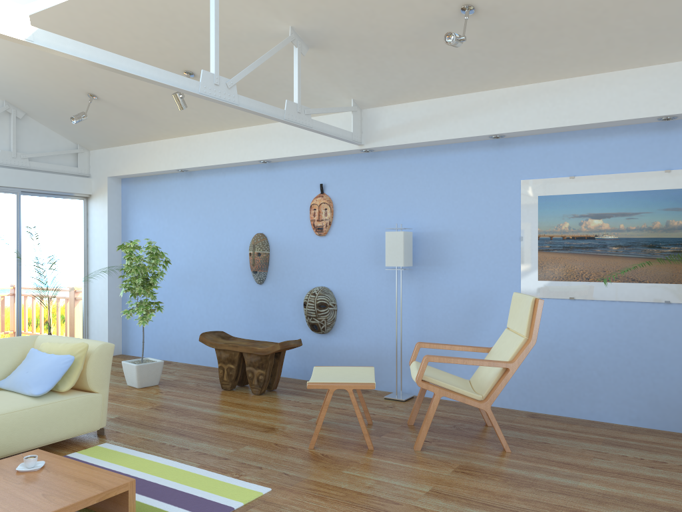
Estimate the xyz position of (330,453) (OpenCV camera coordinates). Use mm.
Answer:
(-65, 1248, 3732)

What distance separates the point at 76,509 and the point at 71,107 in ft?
16.5

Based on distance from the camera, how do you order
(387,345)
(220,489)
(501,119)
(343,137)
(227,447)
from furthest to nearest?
(387,345) > (343,137) > (501,119) > (227,447) > (220,489)

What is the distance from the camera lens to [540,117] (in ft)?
14.6

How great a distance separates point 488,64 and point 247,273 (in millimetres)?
3254

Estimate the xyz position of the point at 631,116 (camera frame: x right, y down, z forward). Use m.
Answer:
(2.03, -0.98, 4.13)

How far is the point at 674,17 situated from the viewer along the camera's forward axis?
11.9 feet

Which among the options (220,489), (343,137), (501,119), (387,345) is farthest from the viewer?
(387,345)

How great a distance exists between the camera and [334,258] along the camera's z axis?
5.70 metres

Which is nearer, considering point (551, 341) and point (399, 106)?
point (551, 341)

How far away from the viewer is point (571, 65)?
4209 millimetres

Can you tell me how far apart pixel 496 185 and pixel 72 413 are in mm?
3561

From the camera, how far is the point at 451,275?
5.06 metres

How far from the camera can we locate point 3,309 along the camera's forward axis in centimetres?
654

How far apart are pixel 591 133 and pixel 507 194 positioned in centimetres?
76

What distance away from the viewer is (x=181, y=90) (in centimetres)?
350

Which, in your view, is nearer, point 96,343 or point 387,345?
point 96,343

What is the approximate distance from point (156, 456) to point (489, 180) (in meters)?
3.25

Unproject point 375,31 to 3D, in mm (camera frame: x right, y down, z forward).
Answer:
(253, -1624, 4281)

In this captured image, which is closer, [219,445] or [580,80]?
[219,445]

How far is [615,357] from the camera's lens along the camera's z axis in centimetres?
438

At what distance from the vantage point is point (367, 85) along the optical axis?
4.93 m

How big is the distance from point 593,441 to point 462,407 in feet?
3.65
